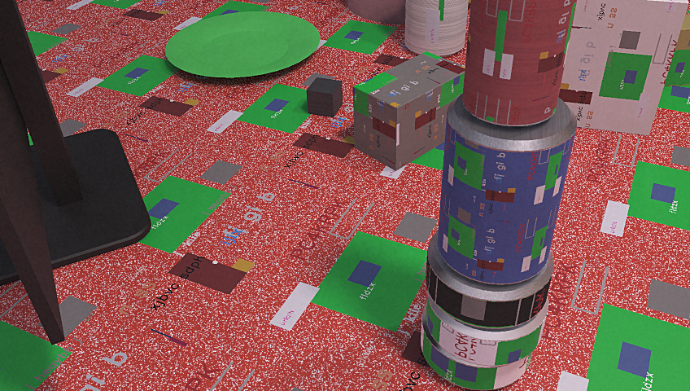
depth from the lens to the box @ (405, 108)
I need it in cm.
66.2 centimetres
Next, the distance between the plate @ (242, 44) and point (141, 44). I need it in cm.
15.8 centimetres
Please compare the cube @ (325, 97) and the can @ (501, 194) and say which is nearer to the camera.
The can
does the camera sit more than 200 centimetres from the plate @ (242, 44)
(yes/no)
No
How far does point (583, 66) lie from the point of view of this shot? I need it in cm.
71.2 centimetres
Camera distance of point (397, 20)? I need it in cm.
100.2 centimetres
